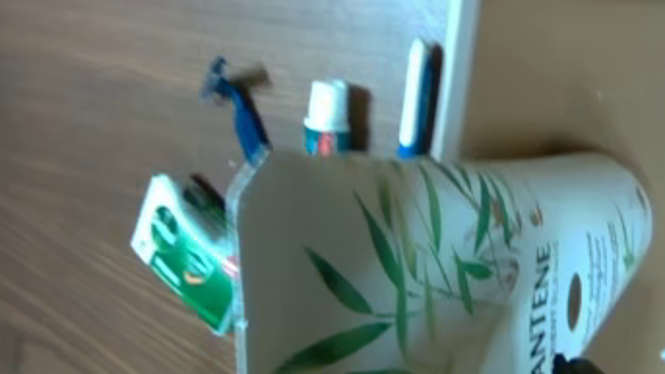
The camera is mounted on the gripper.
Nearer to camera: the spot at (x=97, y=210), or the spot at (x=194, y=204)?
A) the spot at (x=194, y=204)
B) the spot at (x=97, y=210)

A

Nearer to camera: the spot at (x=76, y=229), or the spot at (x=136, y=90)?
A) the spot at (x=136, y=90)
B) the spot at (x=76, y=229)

A

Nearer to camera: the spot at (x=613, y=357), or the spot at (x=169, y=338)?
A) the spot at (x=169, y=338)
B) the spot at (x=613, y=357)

B

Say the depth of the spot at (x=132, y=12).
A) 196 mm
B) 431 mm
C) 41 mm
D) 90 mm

B

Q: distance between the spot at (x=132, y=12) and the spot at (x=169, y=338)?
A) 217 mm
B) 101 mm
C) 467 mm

A

